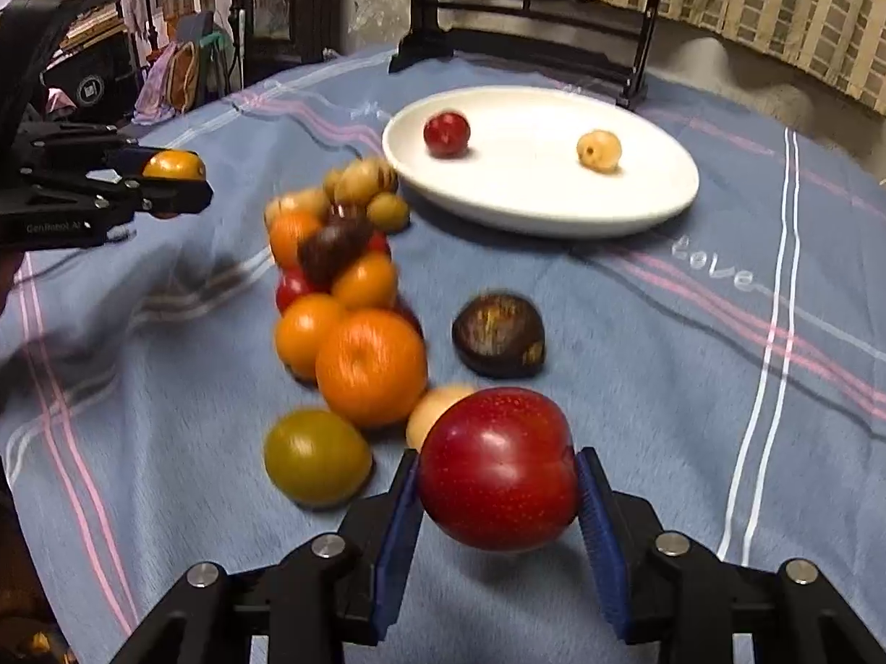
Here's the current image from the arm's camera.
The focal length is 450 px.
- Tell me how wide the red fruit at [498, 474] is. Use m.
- 0.036 m
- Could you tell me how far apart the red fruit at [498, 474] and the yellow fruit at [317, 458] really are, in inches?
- 3.3 in
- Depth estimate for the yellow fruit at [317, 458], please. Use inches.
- 5.6 in
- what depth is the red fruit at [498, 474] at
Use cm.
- 9.2 cm
